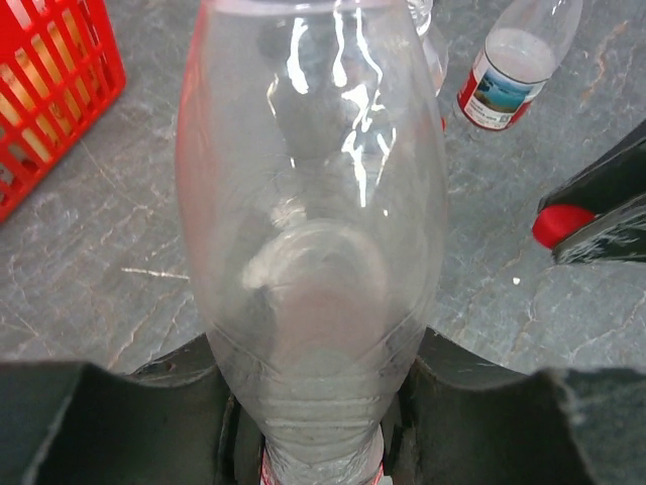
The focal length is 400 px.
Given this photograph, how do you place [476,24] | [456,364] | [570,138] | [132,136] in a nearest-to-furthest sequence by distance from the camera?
[456,364] → [132,136] → [570,138] → [476,24]

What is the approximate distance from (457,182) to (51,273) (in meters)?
0.367

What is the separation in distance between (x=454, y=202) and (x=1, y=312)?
392mm

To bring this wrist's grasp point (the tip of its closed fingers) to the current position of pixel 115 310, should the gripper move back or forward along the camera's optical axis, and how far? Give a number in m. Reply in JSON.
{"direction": "forward", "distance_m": 0.161}

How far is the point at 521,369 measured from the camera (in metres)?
0.330

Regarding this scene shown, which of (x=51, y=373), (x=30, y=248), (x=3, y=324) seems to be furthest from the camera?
(x=30, y=248)

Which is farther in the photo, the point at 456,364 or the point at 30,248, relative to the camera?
the point at 30,248

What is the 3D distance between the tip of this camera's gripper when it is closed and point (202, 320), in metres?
0.198

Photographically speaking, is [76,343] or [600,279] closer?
[76,343]

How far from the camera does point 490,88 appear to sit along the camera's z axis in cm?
34.8

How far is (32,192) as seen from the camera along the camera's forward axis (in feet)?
1.102

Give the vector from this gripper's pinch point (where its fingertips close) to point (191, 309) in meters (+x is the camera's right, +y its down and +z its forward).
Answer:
(-0.109, 0.033, 0.168)

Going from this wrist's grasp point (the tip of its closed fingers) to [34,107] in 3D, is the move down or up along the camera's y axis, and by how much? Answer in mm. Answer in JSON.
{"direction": "up", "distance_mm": 120}

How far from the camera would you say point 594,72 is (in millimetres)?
468

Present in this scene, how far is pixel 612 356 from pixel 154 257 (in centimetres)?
40.4

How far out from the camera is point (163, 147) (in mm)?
366

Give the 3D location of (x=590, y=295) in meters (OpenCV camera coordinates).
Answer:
(0.242, 0.048, 0.362)

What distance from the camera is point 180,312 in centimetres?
31.5

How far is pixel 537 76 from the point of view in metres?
0.325

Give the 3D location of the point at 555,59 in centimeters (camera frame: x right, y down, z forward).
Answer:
(18.3, -14.9, 31.6)

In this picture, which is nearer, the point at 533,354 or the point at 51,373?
the point at 51,373

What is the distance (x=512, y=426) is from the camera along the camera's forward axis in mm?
43

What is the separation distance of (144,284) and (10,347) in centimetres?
10.2

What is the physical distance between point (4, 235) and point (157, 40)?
0.789 feet

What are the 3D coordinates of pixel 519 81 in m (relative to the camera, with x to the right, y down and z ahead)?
(0.160, -0.136, 0.330)

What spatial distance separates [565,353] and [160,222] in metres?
0.368

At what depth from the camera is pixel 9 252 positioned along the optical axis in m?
0.316
